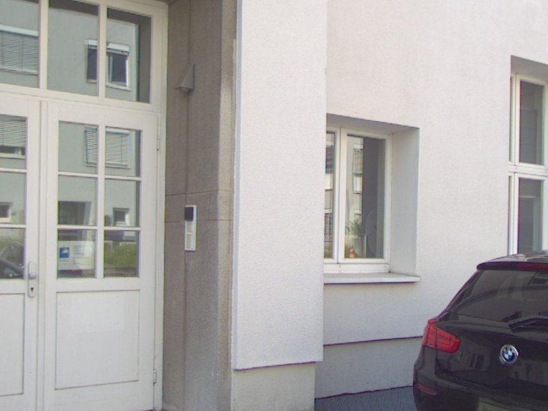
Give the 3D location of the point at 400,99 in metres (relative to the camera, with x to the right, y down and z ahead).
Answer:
(1.24, -0.99, 6.20)

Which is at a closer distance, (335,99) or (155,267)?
(155,267)

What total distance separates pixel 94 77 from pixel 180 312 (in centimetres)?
187

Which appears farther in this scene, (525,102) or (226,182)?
(525,102)

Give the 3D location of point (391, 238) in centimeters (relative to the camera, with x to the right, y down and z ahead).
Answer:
(122, 34, 648)

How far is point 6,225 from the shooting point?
434 cm

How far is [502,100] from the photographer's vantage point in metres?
7.72

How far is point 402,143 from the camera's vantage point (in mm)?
6404

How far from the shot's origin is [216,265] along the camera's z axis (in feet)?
14.4

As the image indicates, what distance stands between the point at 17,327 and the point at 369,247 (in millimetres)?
3877

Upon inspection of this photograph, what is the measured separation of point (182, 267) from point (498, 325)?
229cm

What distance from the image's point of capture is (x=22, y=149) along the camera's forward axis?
14.4ft

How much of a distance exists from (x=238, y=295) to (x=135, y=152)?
1423 millimetres

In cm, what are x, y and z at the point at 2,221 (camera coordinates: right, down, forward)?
(-194, 11, 431)

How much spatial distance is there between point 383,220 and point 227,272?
2.61 m

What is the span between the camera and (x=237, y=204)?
14.6 ft

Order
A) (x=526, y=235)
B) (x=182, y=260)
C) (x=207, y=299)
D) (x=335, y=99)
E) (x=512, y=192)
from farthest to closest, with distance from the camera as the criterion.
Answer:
(x=526, y=235), (x=512, y=192), (x=335, y=99), (x=182, y=260), (x=207, y=299)

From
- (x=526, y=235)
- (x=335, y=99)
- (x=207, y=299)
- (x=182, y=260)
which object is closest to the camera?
(x=207, y=299)

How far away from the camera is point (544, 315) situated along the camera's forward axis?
333 centimetres

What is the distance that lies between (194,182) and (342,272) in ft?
7.06

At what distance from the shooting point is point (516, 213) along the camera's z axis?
29.8 ft

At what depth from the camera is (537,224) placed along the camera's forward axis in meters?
8.04
